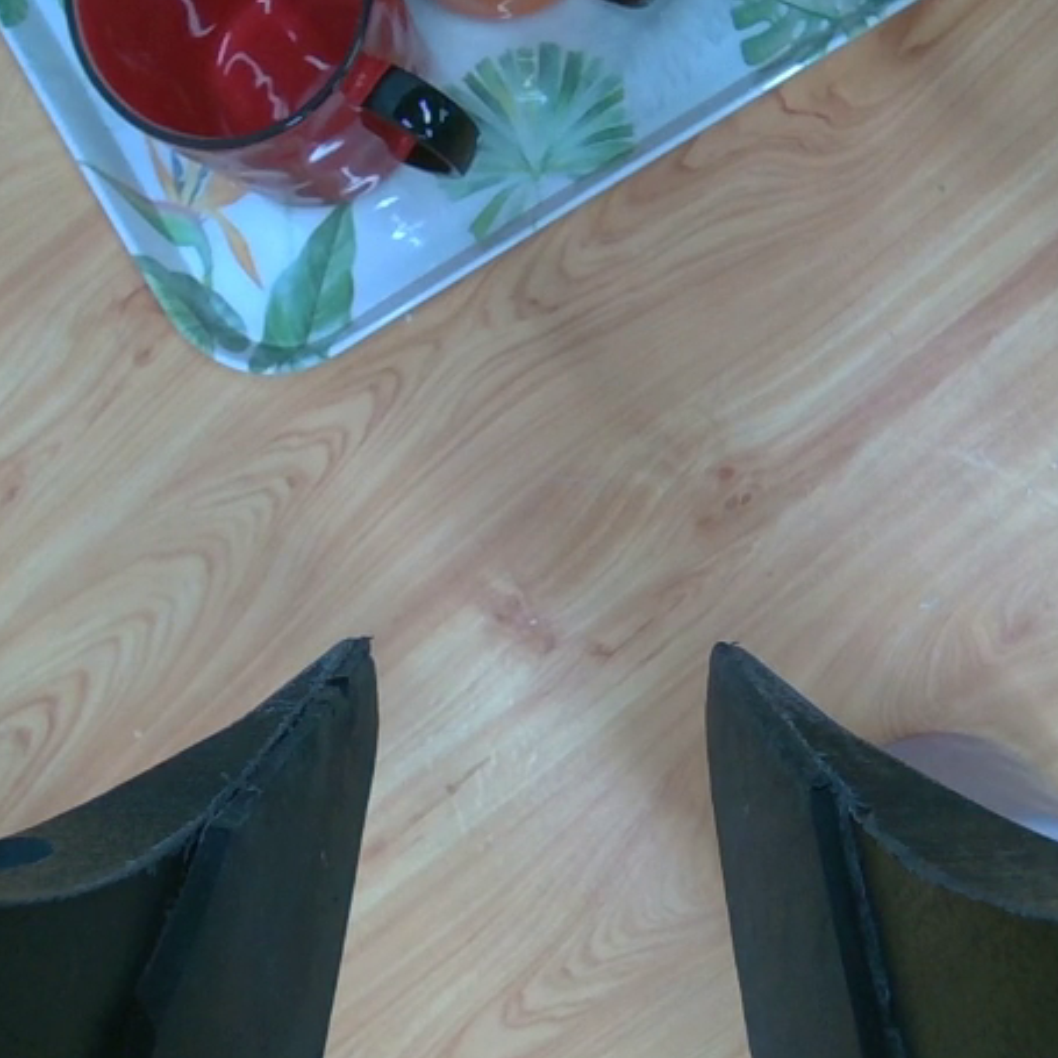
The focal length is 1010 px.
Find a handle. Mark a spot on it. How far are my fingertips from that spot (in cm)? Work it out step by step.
Where the fingertips would meet: pixel (538, 662), depth ≈ 14.9 cm
Handle: pixel (403, 98), depth ≈ 28.1 cm
Forward = object depth - fingertip depth = 28.1 - 14.9 = 13.2 cm
Right of the fingertips ≈ -3.9 cm
Down from the fingertips ≈ -14.2 cm
Total distance = sqrt(forward^2 + right^2 + down^2) = sqrt(13.2^2 + (-3.9)^2 + (-14.2)^2) = 19.8 cm
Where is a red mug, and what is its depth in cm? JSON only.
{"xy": [252, 68], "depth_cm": 34.8}
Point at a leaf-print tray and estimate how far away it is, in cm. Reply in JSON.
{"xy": [589, 82], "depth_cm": 35.0}
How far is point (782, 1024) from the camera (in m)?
0.101
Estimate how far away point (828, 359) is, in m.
0.354
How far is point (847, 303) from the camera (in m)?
0.352
